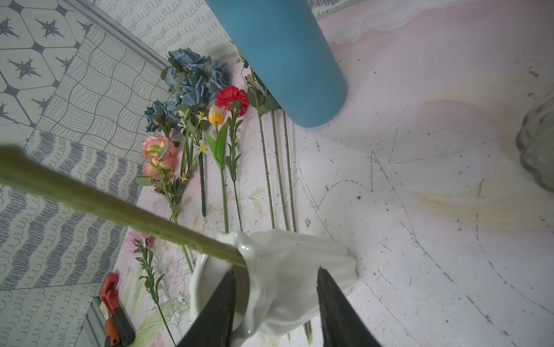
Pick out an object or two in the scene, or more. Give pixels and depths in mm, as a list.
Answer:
- white vase [299, 270]: 130 mm

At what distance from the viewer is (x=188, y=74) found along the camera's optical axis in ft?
1.606

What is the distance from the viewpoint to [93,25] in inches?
21.38

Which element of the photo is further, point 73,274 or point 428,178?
point 73,274

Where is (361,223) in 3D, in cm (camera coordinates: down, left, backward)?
(5.6, -10.2, -23.7)

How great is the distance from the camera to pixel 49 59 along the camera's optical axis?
0.480 meters

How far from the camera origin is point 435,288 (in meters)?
0.187

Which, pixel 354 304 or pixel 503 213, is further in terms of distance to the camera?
pixel 354 304

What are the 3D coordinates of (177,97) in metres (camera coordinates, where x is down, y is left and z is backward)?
(-0.198, 0.279, -0.536)

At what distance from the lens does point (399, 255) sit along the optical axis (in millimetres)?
209

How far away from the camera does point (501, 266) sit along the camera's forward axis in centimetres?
16.8

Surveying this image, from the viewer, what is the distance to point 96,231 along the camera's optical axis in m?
0.576

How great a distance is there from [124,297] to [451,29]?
31.35 inches

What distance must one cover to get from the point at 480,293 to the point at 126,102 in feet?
2.805

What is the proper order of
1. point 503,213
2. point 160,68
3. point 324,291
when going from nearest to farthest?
1. point 324,291
2. point 503,213
3. point 160,68

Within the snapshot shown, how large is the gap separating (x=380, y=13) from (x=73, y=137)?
0.770 metres

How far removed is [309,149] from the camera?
0.308 meters

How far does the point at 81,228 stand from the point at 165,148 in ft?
1.133
